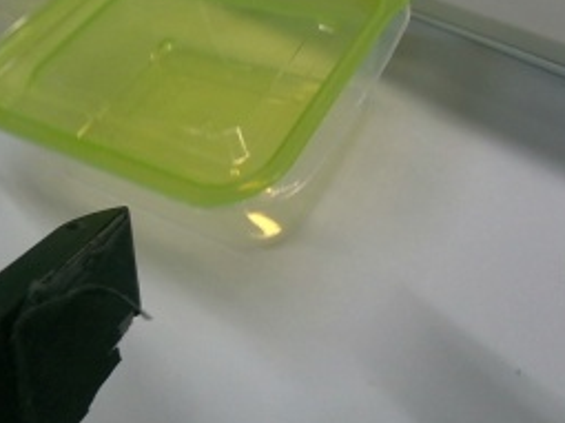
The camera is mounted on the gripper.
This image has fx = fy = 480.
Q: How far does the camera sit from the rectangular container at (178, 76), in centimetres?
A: 23.8cm
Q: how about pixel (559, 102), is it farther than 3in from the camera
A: Yes
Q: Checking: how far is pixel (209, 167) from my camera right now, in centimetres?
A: 20.3cm
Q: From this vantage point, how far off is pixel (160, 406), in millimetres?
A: 154mm
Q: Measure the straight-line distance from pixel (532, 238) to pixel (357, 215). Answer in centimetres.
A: 5.8cm
